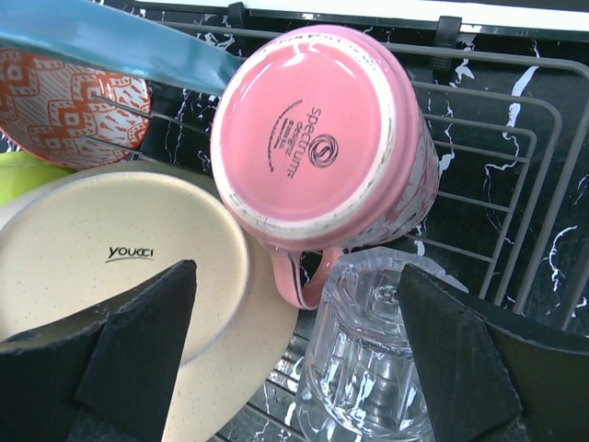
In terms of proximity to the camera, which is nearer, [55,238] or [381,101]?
[381,101]

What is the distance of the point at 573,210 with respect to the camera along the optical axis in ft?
0.70

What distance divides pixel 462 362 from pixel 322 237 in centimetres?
6.0

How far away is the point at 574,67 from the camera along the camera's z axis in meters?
0.22

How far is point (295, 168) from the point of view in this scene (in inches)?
5.32

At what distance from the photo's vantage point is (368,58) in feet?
0.40

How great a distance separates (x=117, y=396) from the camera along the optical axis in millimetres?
86

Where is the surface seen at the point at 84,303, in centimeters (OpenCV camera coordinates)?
(-10.7, 3.9, 17.8)

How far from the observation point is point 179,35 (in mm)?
160

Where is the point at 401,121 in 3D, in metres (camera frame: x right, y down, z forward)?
(0.034, -0.034, 0.117)

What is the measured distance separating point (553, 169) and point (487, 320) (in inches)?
7.21

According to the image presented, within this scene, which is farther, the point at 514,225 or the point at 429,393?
the point at 514,225

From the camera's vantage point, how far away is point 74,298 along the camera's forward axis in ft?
0.59

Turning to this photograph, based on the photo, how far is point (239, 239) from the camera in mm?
222

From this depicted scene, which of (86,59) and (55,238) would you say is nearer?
(86,59)

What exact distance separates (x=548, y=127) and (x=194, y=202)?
8.91 inches

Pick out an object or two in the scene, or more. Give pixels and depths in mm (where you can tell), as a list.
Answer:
- pink mug (317,139): 132 mm
- upturned clear glass (368,368)
- patterned bowl (65,106): 306 mm

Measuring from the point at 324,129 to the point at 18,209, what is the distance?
186 millimetres
